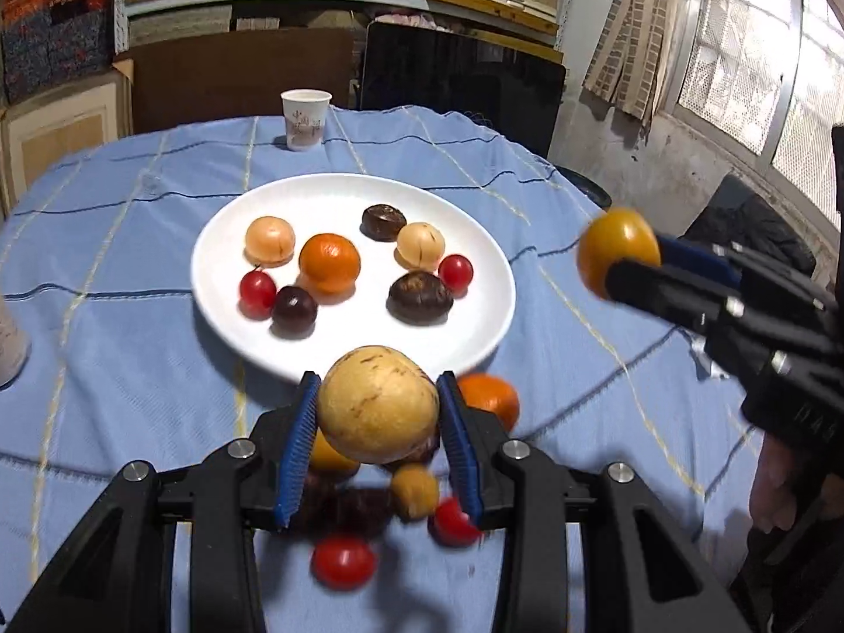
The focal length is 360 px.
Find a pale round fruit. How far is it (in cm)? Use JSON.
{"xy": [377, 402], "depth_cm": 9.4}
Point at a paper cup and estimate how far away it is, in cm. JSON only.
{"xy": [302, 107], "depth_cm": 44.5}
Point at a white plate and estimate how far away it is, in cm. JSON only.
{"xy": [316, 204], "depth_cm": 35.4}
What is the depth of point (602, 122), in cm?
129.9
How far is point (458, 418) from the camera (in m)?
0.095
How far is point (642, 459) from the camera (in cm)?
19.8
